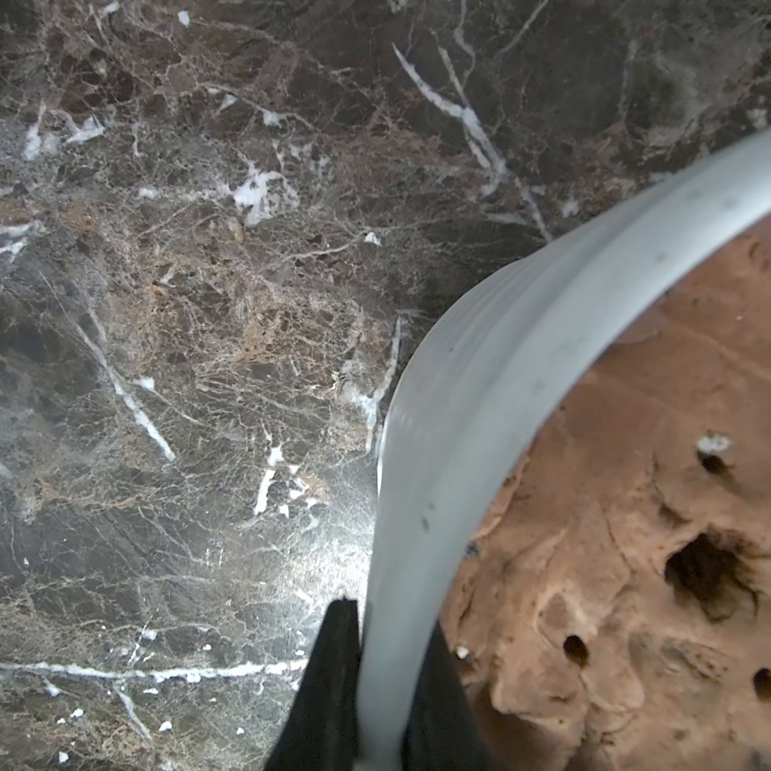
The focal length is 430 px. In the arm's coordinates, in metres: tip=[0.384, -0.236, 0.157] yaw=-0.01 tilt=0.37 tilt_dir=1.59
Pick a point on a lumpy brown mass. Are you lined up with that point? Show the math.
Lumpy brown mass: pixel (758, 630)
Where the gripper would land: (383, 619)
Gap right in the picture ≈ 0.085 m
Gap up in the picture ≈ -0.004 m
Picture right, in the arm's axes = (cos(yaw), sin(yaw)) = (cos(-0.01), sin(-0.01)) = (1.000, -0.010)
Picture up, in the arm's axes = (-sin(yaw), cos(yaw)) = (0.010, 1.000)
Move = gap right × picture right + gap up × picture up = 0.085 × (1.000, -0.010) + (-0.004) × (0.010, 1.000) = (0.085, -0.005) m
New position = tip + move = (0.384, -0.236) + (0.085, -0.005) = (0.469, -0.241) m
Distance to move = √(0.085² + (-0.005)²) = 0.085 m
Lined up (within 0.02 m)? 0.085 ≥ 0.02, so no
